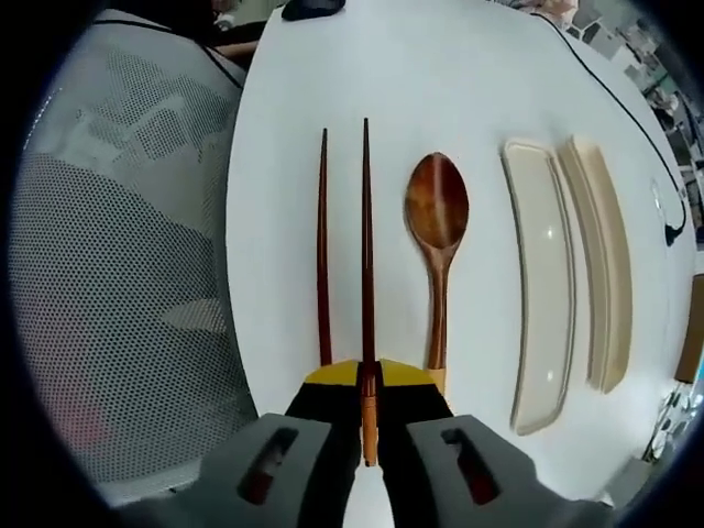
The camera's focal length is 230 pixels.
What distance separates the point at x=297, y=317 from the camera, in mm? About 141 millimetres
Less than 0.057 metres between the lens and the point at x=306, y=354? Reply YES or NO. NO
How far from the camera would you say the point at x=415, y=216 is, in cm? About 13.4 centimetres
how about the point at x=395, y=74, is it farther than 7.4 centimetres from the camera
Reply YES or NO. YES
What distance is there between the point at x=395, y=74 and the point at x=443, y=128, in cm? About 7.5 centimetres
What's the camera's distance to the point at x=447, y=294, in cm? About 13.5 centimetres
